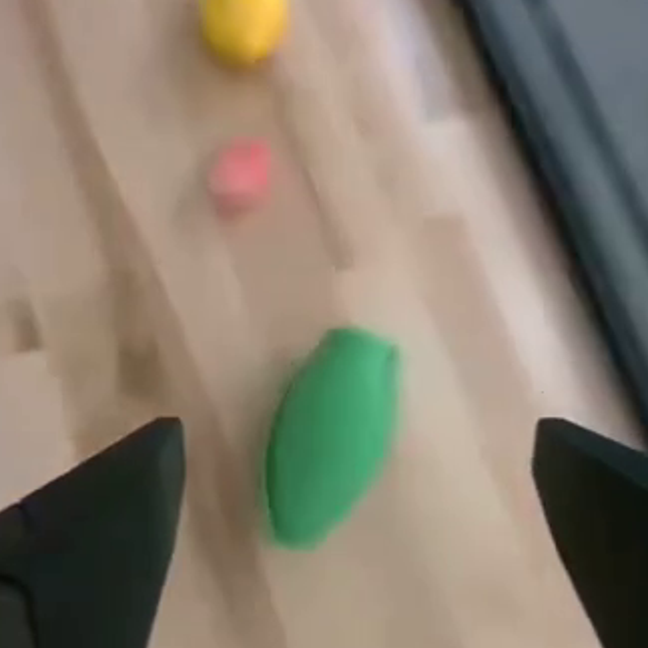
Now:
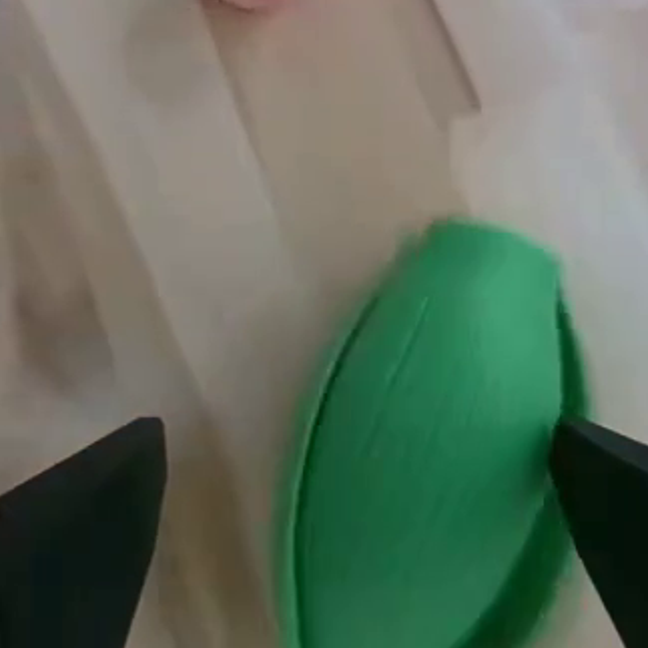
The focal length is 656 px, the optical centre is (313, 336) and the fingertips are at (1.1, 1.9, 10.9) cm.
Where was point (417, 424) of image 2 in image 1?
[333, 435]
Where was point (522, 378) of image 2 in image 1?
[382, 413]
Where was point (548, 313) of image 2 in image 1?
[392, 378]
